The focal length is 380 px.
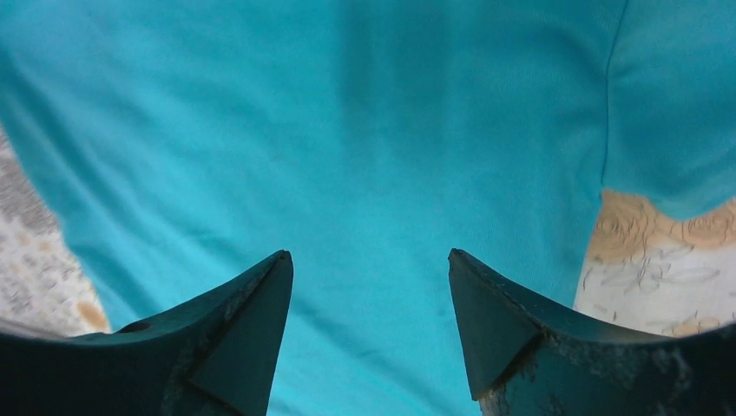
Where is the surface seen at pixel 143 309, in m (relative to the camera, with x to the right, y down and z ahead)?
(-0.218, 0.093, 0.356)

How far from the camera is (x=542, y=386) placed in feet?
0.22

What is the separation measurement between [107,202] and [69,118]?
0.225ft

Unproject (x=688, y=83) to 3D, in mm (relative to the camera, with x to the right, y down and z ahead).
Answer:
(127, -52, 149)

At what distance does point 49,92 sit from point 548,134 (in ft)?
1.10

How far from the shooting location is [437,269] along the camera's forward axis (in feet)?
0.77

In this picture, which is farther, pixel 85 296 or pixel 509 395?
pixel 85 296

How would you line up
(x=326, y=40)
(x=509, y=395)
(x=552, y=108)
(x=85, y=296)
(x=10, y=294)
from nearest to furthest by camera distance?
(x=509, y=395) < (x=552, y=108) < (x=326, y=40) < (x=85, y=296) < (x=10, y=294)

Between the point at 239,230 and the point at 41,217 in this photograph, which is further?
the point at 41,217

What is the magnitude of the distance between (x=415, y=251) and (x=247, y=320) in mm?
148

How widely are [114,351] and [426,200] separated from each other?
180mm

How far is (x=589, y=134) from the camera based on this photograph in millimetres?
169

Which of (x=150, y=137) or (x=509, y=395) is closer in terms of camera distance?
(x=509, y=395)

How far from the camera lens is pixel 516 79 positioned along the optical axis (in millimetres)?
169

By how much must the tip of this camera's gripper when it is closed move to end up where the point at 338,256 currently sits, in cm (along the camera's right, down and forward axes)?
(-2.1, 1.1, 10.5)

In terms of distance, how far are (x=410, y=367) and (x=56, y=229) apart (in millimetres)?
355

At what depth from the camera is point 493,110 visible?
7.08 inches

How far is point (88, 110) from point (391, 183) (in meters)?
0.23

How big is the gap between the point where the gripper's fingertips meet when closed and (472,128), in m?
0.09

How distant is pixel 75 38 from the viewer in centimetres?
24.2

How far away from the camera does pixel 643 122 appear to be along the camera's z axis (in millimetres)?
159

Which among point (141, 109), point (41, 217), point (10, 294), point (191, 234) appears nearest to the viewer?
point (141, 109)

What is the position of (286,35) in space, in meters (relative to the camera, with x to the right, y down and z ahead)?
(-0.045, -0.093, 0.197)

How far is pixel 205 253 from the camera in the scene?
11.71 inches

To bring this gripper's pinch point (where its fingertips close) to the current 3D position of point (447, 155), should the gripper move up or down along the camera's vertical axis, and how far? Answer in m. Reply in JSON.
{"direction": "up", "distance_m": 0.048}

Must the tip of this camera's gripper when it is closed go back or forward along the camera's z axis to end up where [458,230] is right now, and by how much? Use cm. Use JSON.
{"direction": "forward", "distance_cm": 6.6}

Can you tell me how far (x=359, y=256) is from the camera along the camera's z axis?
0.816 ft
